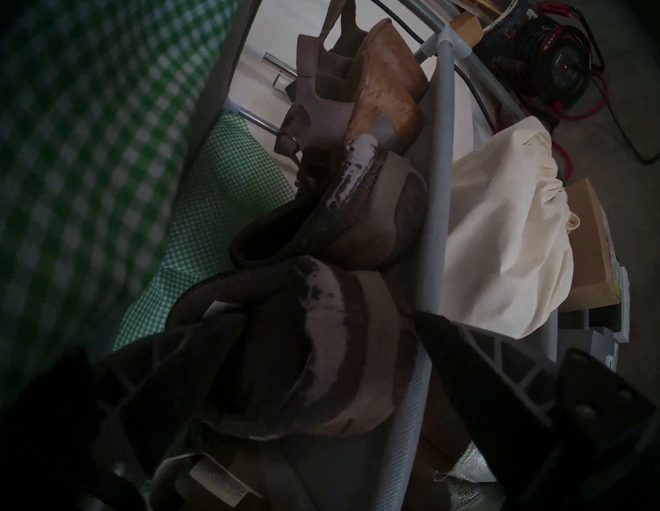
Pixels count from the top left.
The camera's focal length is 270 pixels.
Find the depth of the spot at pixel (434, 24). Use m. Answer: Roughly 0.21 m from the viewpoint.
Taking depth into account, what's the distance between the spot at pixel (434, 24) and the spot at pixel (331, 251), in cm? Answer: It's about 24 cm.
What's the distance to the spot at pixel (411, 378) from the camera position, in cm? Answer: It's about 11 cm away.
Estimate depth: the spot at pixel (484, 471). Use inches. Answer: Somewhere near 6 in.
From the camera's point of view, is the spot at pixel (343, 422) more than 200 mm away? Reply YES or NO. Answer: NO
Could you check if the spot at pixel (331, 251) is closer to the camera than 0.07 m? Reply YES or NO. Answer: NO
